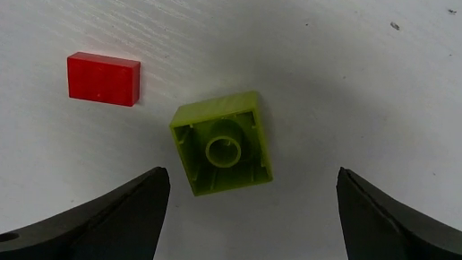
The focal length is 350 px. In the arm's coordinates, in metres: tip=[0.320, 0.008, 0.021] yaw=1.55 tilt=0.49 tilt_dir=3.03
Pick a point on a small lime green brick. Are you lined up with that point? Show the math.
Small lime green brick: at (218, 134)
Spot straight below the gripper: (252, 176)
Offset right in the image ≈ -0.012 m
Offset up in the image ≈ 0.024 m
Image right, in the arm's axes = (cos(yaw), sin(yaw)) = (cos(1.55), sin(1.55)) = (0.021, 1.000)
Image up, in the arm's axes = (-sin(yaw), cos(yaw)) = (-1.000, 0.021)
Move = offset right × image right + offset up × image up = -0.012 × (0.021, 1.000) + 0.024 × (-1.000, 0.021) = (-0.024, -0.011) m
New position = tip + move = (0.320, 0.008) + (-0.024, -0.011) = (0.296, -0.003) m
Length of the move = √((-0.024)² + (-0.011)²) = 0.026 m
Lined up (within 0.02 m)? 0.026 ≥ 0.02, so no
